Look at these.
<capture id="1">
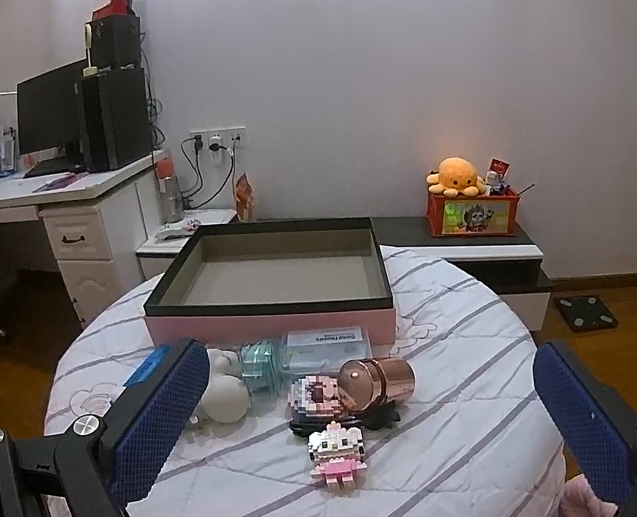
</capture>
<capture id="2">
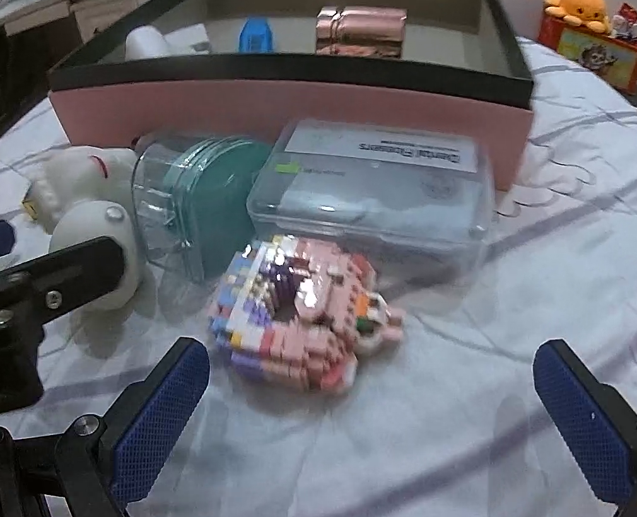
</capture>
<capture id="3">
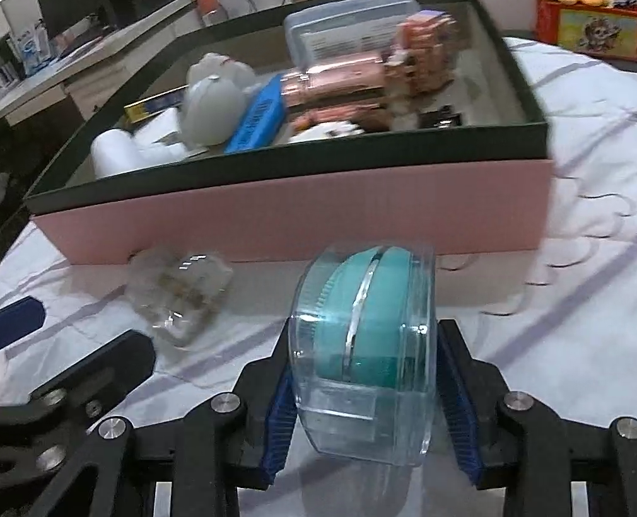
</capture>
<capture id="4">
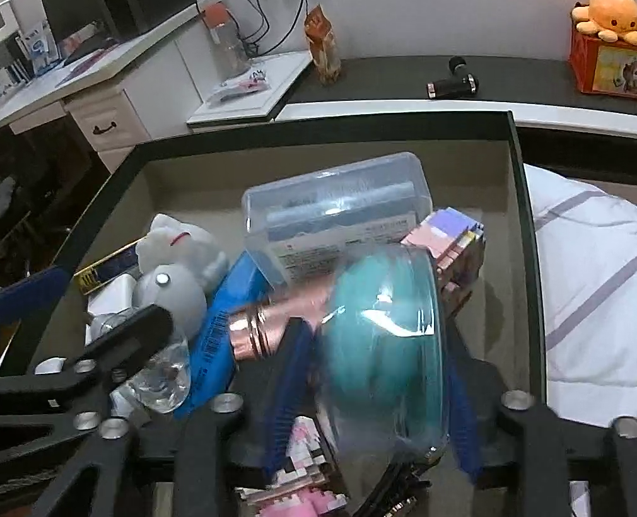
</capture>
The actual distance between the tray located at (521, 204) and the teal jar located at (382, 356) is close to 0.11m.
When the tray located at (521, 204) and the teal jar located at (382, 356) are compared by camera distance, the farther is the tray.
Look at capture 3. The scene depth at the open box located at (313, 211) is 0.15m.
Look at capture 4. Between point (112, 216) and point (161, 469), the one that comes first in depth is point (161, 469).
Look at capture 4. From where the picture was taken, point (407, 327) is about 0.10m away.
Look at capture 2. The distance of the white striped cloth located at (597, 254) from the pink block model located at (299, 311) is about 0.13m.
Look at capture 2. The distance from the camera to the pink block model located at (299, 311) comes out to 0.12m.
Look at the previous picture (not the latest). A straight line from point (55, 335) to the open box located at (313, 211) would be 0.17m long.
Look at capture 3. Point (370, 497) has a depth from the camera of 0.10m.
